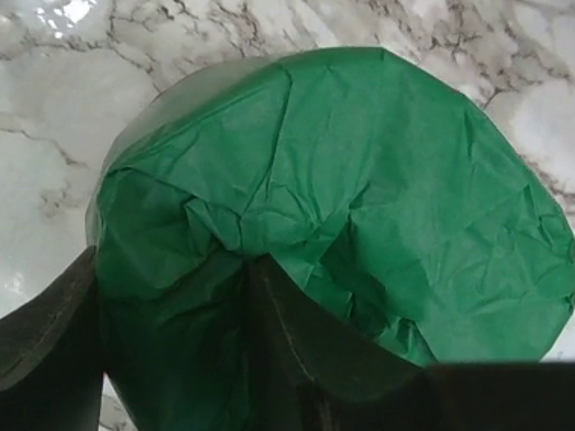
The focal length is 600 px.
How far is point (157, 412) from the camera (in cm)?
12.4
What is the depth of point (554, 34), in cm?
28.6
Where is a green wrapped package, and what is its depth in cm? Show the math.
Position in the image: (381, 193)
Edge pixels: (115, 381), (509, 143)
Span in the image = √((509 − 115)² + (381 − 143)²) = 460 px
Real span ≈ 10.3 cm
Distance from the camera = focal length × real span / span in the image = 600 × 10.3 / 460 = 13.4 cm
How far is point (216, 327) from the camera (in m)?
0.12
